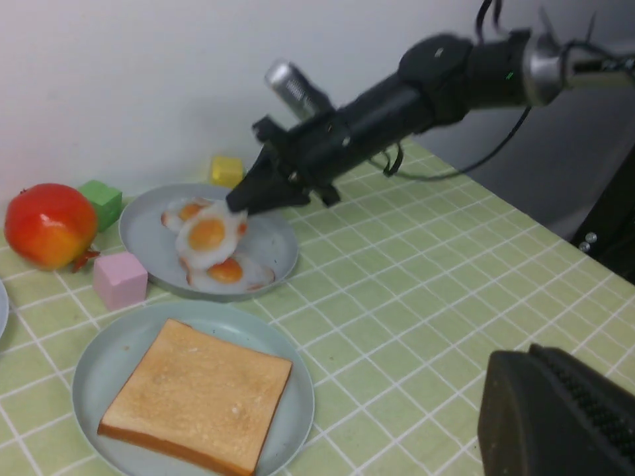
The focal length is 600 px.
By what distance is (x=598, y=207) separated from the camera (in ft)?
2.921

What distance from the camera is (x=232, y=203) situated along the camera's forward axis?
23.07 inches

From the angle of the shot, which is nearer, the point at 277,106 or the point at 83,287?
the point at 83,287

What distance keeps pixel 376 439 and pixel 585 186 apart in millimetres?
1636

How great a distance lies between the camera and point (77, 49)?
0.525 meters

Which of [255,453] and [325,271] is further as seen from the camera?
[325,271]

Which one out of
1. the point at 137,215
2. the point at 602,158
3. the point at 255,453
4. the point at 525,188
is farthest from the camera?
the point at 602,158

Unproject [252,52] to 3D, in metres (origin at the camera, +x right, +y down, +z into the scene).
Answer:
(-0.073, -0.207, 0.667)

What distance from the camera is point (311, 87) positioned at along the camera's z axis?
0.574 meters

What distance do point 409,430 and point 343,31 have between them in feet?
1.598

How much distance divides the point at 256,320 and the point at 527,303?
1.151ft

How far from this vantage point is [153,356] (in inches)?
18.35

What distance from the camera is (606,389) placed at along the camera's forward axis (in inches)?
4.00

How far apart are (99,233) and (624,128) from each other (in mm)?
1689

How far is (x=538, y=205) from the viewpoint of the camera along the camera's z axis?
1702 millimetres

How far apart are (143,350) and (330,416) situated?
16.5 centimetres

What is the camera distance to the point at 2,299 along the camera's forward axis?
47.8 cm

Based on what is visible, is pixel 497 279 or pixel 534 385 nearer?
pixel 534 385

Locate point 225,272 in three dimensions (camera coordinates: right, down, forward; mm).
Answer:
(-92, 34, 597)

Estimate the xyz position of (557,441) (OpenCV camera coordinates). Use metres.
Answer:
(0.035, 0.030, 0.090)

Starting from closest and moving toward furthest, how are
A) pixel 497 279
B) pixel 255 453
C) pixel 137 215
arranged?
pixel 255 453 → pixel 137 215 → pixel 497 279

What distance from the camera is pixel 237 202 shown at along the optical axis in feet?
1.909

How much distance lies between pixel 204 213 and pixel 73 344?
0.184 meters
